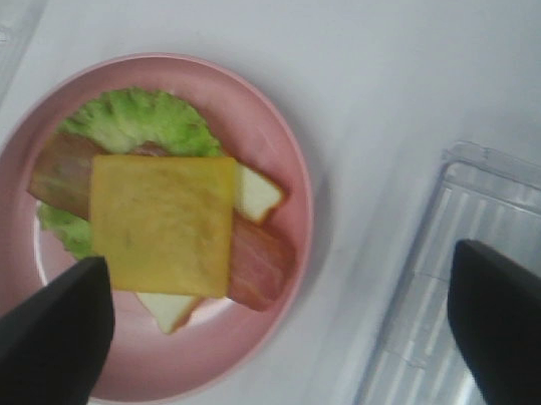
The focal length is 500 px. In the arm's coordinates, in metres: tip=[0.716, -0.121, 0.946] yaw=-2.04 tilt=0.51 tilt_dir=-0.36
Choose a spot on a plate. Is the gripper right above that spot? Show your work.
Plate: pixel (152, 365)
Going straight down, the gripper lands at: (281, 250)
Error right in the image ≈ -0.078 m
Error up in the image ≈ -0.068 m
Image right, in the arm's axes = (cos(yaw), sin(yaw)) = (cos(-2.04), sin(-2.04)) = (-0.452, -0.892)
Image up, in the arm's axes = (-sin(yaw), cos(yaw)) = (0.892, -0.452)
Move = error right × image right + error up × image up = -0.078 × (-0.452, -0.892) + (-0.068) × (0.892, -0.452) = (-0.025, 0.100) m
New position = tip + move = (0.716, -0.121) + (-0.025, 0.100) = (0.691, -0.021) m
Length of the move = √((-0.025)² + 0.100²) = 0.103 m
Lined up (within 0.02 m)? 0.103 ≥ 0.02, so no
